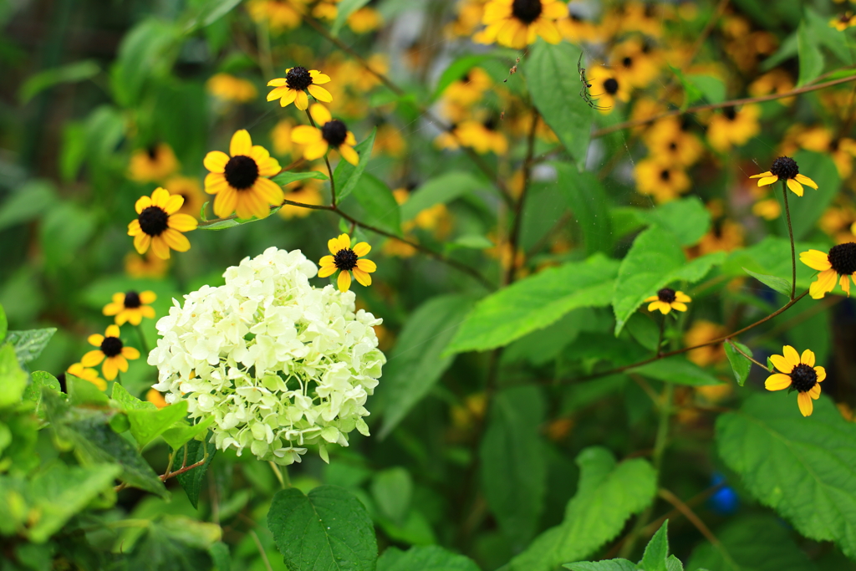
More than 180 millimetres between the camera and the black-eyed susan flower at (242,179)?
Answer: yes
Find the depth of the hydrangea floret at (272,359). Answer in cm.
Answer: 36.9 centimetres
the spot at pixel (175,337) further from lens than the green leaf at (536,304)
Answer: no
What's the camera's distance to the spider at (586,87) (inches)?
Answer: 18.7 inches
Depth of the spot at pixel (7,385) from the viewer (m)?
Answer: 0.324 metres
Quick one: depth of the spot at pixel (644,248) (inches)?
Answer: 18.0 inches
